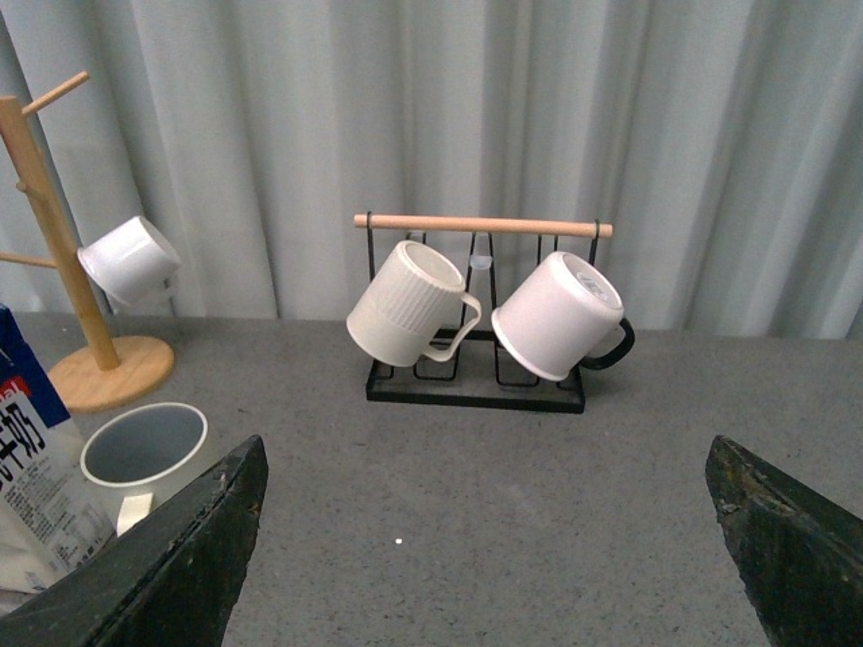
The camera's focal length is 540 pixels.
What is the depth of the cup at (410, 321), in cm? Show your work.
Real span ≈ 11.3 cm
Opposite edges: (384, 361), (451, 263)
Span in the image = sqrt((451 - 384)^2 + (361 - 263)^2) = 119 px
Depth = focal length * real span / span in the image = 540 * 11.3 / 119 = 51.3 cm
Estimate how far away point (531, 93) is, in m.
0.588
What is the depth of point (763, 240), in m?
0.632
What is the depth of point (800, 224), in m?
0.611
